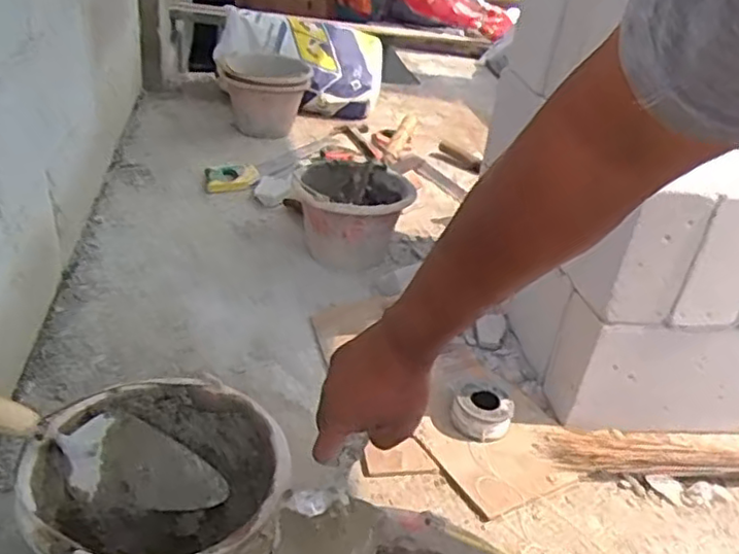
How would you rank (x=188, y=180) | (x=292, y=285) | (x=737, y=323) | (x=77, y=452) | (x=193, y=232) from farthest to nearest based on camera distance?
(x=188, y=180) → (x=193, y=232) → (x=292, y=285) → (x=737, y=323) → (x=77, y=452)

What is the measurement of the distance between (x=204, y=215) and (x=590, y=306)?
0.912m

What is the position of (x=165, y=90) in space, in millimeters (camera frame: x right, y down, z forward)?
(-719, -659, 2349)

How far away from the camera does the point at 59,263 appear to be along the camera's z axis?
119.8 cm

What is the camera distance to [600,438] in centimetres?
100.1

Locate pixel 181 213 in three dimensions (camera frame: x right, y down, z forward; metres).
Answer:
(-0.426, -0.144, 1.514)

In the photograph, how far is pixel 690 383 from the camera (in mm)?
1008

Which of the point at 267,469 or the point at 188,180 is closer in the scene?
the point at 267,469

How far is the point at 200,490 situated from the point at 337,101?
172.6 centimetres

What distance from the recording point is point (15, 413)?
25.11 inches

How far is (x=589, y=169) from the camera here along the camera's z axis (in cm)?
38.6

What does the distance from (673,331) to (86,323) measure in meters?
0.910

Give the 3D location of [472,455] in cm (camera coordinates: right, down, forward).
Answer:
(14.5, 25.1, 94.5)

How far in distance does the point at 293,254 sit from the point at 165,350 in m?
0.427

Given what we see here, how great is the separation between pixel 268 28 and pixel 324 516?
1.899 meters

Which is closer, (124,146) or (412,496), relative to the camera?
(412,496)

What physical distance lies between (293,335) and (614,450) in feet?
1.769

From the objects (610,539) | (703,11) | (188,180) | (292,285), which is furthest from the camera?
(188,180)

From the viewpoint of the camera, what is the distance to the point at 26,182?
1.414 m

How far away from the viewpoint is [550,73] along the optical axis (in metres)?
1.080

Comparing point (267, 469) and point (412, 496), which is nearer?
point (267, 469)

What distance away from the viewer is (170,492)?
0.684m

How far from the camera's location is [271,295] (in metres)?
1.277
